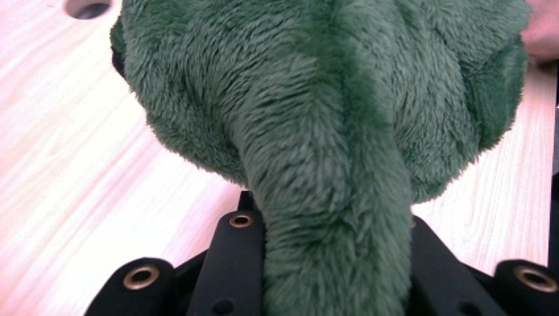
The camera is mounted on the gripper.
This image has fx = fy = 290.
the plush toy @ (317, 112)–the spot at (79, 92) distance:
29.5 cm
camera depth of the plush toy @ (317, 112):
6.4 cm
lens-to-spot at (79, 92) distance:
27.3 cm
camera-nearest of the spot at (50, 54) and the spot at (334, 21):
the spot at (334, 21)
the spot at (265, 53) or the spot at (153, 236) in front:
the spot at (265, 53)
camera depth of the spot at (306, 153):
6.3 cm
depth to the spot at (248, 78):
6.8 cm
